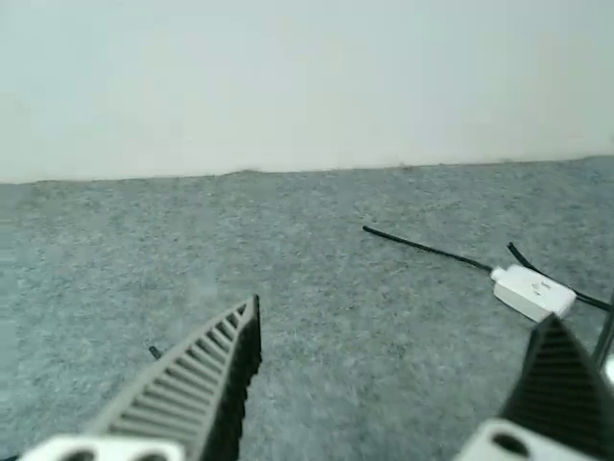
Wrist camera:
- How far into the scene is the point at (586, 39), counting from the camera?
- about 0.438 metres
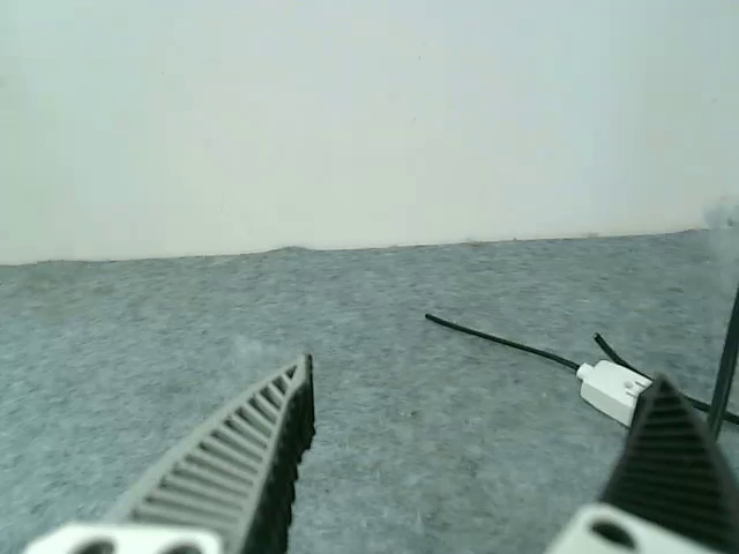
- How far into the scene is the point at (607, 302), counting from the camera?
- about 0.447 metres
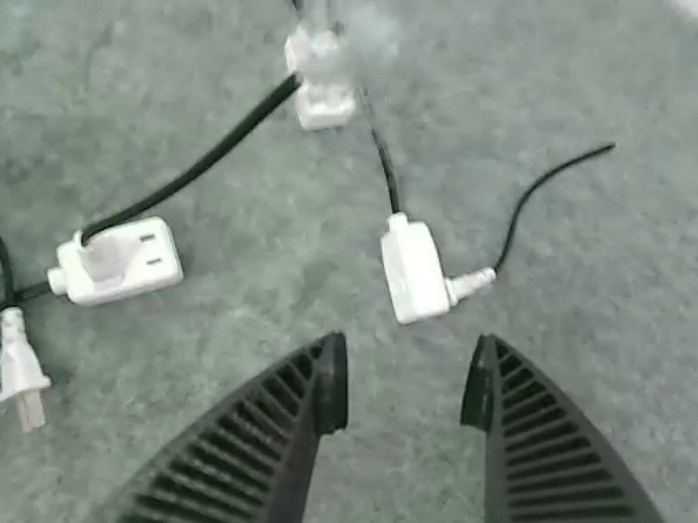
- How far into the scene is the point at (609, 475), counting from the camera?
- about 0.089 metres
